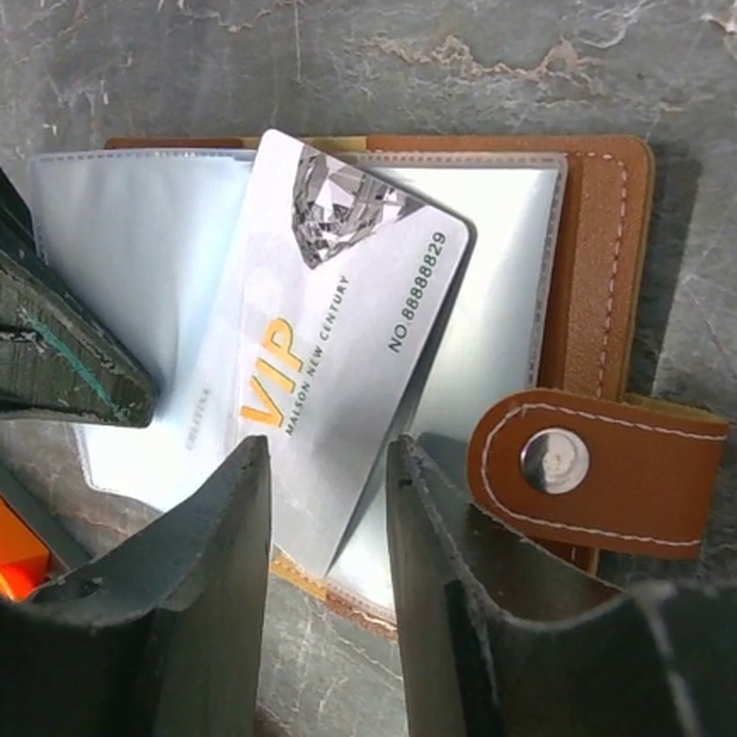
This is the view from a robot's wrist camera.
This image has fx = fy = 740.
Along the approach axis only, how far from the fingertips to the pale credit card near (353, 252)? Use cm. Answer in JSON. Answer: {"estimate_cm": 2.9}
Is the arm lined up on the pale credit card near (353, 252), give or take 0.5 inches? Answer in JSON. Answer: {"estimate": false}
